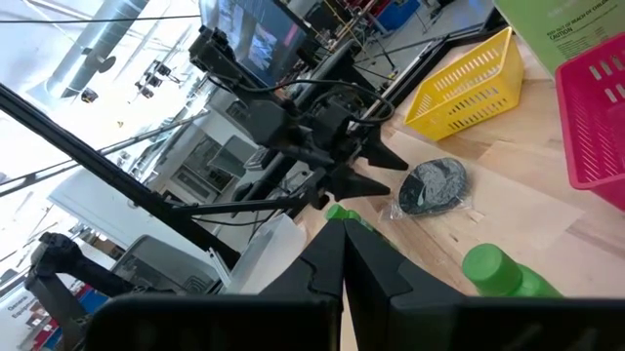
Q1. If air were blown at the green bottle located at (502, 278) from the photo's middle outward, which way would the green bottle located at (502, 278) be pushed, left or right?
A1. right

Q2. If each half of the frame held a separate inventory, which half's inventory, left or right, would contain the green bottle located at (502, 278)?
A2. right

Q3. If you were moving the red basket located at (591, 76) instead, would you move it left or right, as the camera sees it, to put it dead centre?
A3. left

